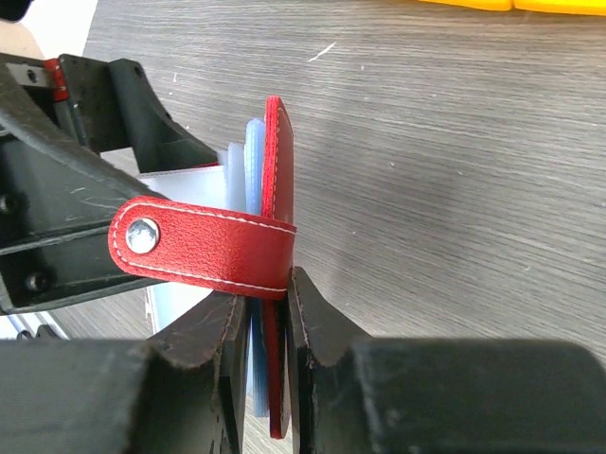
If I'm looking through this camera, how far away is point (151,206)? Point (151,206) lies at roughly 10.4 cm from the camera.
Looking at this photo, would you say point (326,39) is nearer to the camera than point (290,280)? no
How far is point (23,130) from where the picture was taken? The camera depth at point (23,130) is 12.4 cm.
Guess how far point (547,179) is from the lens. Seen from the camera, point (547,179) lies at a depth of 22.8 cm.
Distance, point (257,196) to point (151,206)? Point (257,196) and point (151,206) sit about 3.3 cm from each other.
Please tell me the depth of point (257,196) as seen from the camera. From the viewpoint of this photo, point (257,196) is 12.4 cm away.
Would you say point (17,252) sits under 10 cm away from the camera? no
